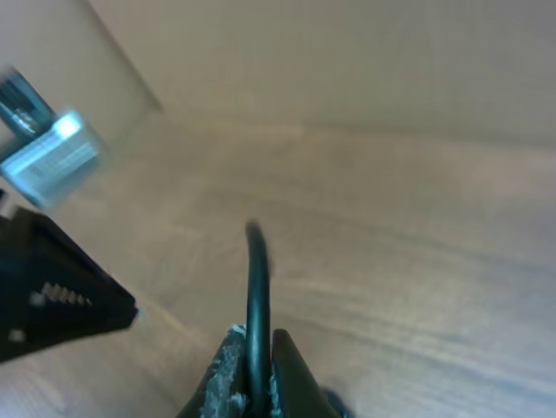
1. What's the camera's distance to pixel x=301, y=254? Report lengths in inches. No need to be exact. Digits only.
19
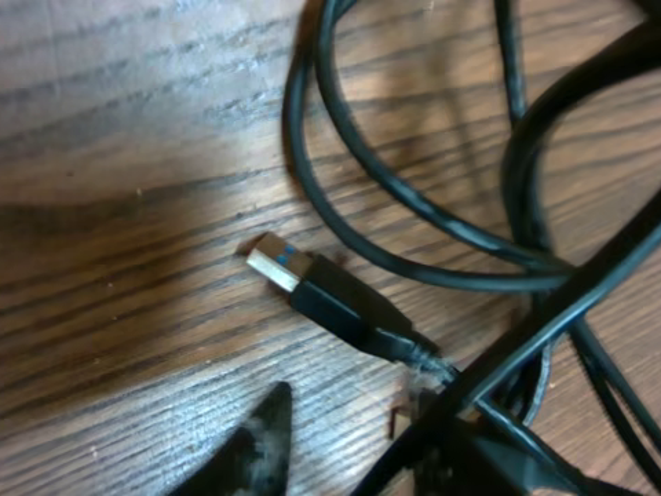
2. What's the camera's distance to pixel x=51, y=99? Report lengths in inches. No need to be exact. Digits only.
3
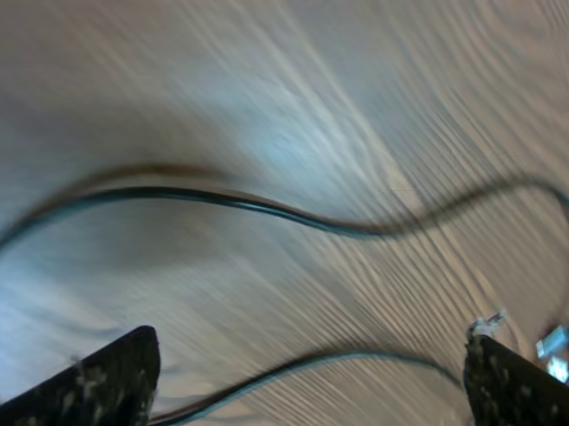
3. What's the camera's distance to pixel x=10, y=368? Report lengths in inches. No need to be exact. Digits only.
7
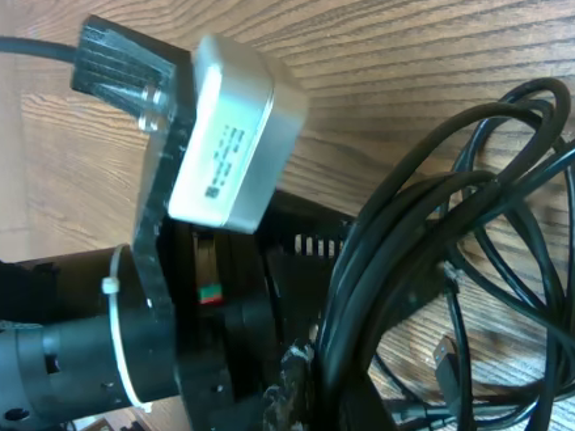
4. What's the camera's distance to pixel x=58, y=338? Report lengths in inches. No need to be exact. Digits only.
5
